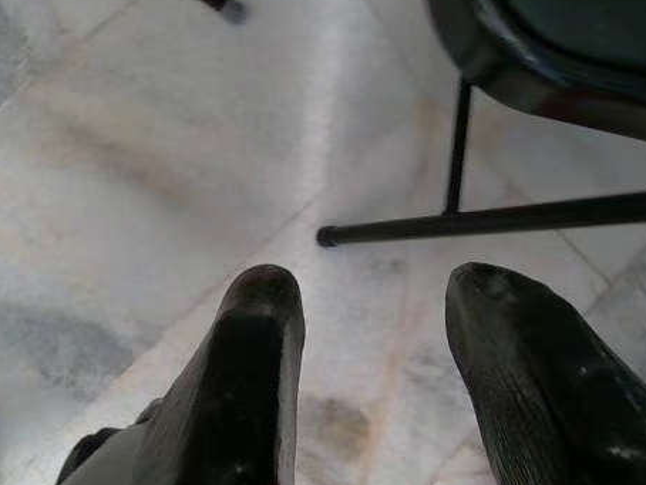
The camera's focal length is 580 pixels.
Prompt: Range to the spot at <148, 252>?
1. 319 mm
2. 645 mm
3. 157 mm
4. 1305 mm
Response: 2

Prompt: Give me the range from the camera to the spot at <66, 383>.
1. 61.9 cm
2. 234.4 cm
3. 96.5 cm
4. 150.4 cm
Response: 1

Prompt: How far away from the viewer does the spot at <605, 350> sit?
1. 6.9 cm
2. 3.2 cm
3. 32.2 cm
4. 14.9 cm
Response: 1

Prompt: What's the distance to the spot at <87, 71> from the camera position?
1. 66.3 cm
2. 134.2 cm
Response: 1

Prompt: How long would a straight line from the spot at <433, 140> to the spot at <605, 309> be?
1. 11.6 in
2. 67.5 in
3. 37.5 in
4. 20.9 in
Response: 1

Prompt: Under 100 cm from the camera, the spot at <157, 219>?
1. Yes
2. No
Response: 1

